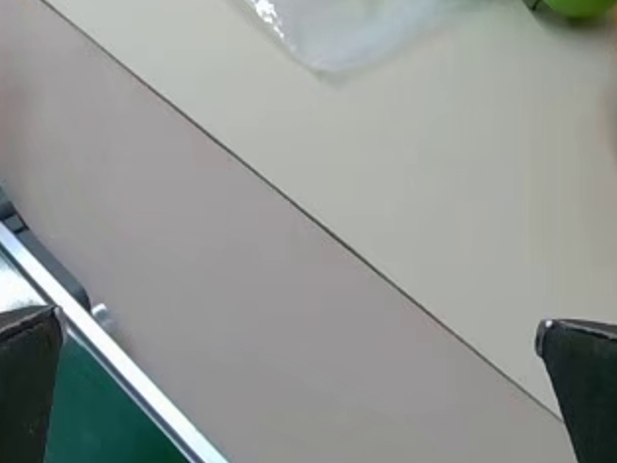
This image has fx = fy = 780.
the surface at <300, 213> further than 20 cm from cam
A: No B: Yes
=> B
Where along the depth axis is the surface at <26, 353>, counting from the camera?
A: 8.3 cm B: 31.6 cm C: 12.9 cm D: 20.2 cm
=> A
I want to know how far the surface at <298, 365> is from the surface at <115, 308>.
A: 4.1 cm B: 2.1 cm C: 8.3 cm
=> C
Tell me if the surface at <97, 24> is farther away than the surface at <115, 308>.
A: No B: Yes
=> B
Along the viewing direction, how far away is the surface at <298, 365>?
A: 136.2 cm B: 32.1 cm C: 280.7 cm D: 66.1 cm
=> B
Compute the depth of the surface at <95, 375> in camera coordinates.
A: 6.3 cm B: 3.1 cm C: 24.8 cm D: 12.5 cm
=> C
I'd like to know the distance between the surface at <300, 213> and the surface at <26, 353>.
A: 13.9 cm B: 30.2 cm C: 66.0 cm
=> B
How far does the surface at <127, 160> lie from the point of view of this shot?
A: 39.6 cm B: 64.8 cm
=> A
